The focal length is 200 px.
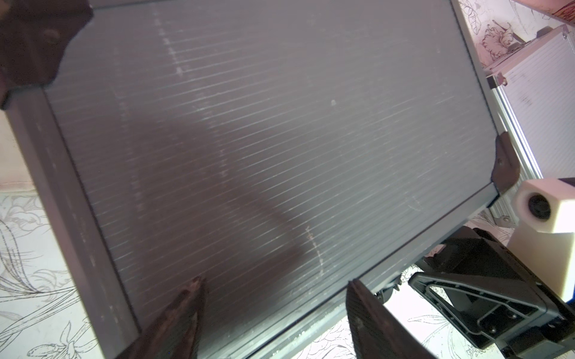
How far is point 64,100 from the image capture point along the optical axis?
0.088 metres

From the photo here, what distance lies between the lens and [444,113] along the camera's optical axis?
15.4cm

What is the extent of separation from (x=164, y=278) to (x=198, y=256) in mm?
16

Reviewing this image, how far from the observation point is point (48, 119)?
0.086 meters

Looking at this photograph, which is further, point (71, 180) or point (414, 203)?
point (414, 203)

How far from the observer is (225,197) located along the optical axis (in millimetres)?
104

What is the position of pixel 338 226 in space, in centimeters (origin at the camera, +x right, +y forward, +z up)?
(3.6, 12.0, -2.8)

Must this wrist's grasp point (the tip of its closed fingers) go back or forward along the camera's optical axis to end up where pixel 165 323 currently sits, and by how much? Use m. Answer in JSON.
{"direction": "back", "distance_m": 0.031}

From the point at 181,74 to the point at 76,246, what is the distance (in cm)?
8.6

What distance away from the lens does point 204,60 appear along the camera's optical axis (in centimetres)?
10.7

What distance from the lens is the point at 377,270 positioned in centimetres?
12.5

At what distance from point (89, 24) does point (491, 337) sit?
12.80 inches

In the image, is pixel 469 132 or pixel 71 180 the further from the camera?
pixel 469 132

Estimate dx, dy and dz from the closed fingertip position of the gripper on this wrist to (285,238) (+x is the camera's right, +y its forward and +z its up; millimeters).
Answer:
(4, 15, 18)

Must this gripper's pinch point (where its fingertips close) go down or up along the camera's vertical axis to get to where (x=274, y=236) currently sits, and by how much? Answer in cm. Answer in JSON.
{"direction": "up", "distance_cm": 2.0}

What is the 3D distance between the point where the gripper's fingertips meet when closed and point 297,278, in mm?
19

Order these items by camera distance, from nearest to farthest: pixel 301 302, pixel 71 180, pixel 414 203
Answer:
pixel 71 180 < pixel 301 302 < pixel 414 203

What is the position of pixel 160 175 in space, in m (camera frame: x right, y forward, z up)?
(-0.056, 0.096, 0.000)

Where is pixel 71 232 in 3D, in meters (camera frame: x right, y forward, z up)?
(-0.087, 0.085, -0.022)

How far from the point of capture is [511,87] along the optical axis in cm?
24.1

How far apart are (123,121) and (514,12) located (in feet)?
2.057

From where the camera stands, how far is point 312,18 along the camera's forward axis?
0.128m

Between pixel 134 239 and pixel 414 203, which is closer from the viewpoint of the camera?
pixel 134 239

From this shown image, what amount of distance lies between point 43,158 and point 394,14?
8.72 inches

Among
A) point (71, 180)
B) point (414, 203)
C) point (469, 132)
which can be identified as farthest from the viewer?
point (469, 132)

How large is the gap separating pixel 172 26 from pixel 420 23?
177 millimetres

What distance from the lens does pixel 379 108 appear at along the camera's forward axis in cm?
13.7
